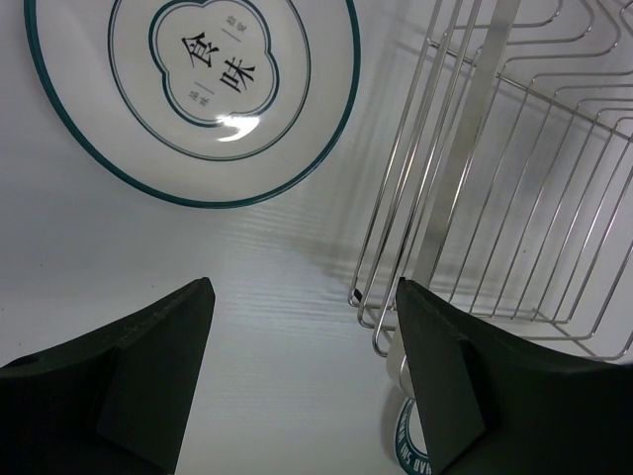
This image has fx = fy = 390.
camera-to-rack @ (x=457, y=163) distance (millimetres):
195
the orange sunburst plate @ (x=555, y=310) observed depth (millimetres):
no orange sunburst plate in view
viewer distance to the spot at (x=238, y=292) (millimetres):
281
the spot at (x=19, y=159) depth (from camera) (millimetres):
209
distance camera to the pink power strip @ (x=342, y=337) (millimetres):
not in frame
